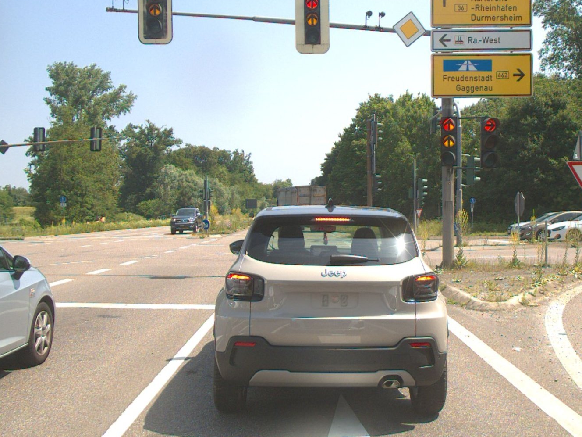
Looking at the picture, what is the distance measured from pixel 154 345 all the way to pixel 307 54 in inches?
395

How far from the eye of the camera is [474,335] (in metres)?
8.67

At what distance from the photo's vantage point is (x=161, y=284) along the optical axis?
14.8 m

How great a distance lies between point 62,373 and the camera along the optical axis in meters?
6.69

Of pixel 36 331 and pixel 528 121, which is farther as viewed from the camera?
pixel 528 121

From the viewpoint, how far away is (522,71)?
16.4 metres

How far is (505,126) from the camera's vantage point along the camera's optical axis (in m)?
56.5

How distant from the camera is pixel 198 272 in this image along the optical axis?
17.5 m

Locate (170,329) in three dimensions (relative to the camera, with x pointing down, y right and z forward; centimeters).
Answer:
(136, -155, 924)

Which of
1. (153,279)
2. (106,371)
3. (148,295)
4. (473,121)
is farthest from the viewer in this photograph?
(473,121)

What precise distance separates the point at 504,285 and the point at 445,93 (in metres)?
5.23

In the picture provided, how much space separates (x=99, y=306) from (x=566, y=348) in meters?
7.00

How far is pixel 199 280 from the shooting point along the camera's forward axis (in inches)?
628

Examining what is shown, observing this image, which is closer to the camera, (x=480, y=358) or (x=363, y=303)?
(x=363, y=303)

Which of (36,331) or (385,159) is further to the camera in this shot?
(385,159)

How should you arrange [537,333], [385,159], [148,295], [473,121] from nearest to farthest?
[537,333] < [148,295] < [385,159] < [473,121]

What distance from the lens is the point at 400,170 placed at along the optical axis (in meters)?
67.6

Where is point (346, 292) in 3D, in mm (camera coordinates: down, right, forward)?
(494, 391, 4923)

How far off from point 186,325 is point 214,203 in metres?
38.5

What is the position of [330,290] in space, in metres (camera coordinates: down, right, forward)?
(0.48, 0.28, 4.95)

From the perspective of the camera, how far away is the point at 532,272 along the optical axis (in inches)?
610

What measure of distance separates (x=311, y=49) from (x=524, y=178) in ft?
138

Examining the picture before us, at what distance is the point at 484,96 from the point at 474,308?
6926 millimetres
